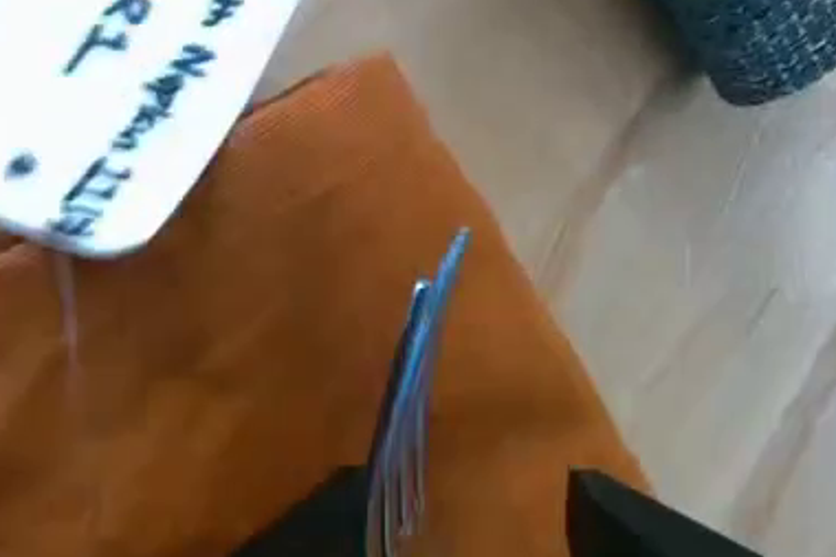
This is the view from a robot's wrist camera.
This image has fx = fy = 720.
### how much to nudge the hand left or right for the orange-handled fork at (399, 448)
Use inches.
Approximately 0.4 in to the left.

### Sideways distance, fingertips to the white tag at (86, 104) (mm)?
Around 50 mm to the left.

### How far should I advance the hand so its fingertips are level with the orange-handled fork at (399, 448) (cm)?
That'd be 0.6 cm.

